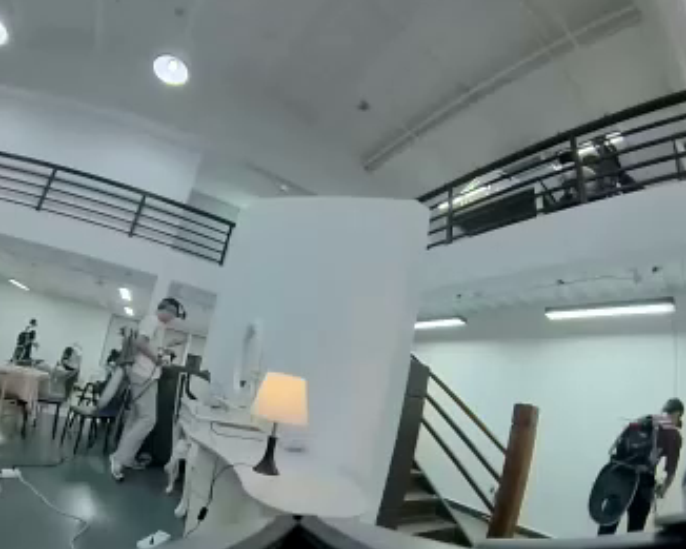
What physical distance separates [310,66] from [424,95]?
1.720 m

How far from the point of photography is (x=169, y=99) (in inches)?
184.29

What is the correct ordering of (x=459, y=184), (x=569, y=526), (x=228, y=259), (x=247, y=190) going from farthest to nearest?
1. (x=247, y=190)
2. (x=228, y=259)
3. (x=459, y=184)
4. (x=569, y=526)

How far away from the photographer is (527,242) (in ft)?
8.413

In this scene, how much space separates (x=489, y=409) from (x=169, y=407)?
337.5cm

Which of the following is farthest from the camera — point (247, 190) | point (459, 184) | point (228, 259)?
point (247, 190)

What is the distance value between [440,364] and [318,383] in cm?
263.2

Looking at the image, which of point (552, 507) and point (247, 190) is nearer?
point (552, 507)

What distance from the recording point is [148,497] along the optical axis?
1709 millimetres

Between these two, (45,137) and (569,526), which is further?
(45,137)

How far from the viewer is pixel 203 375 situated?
9.726 feet

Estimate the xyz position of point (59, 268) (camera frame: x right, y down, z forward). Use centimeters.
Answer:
(-450.3, -37.5, 403.8)

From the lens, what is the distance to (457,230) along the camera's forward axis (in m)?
3.663

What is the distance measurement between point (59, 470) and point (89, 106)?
5.662m

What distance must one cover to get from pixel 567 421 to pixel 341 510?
111.87 inches

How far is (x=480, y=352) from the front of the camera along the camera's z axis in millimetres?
3540

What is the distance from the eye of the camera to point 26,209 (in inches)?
136.41

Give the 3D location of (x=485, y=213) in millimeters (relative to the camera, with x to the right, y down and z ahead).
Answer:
(1487, -676, 3384)

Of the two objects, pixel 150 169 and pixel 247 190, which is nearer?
pixel 150 169

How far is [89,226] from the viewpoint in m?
3.962

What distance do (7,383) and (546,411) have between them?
17.093 feet

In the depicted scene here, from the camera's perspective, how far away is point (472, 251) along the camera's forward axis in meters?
2.986

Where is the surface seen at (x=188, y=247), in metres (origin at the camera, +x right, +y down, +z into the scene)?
(-2.428, -0.523, 4.785)
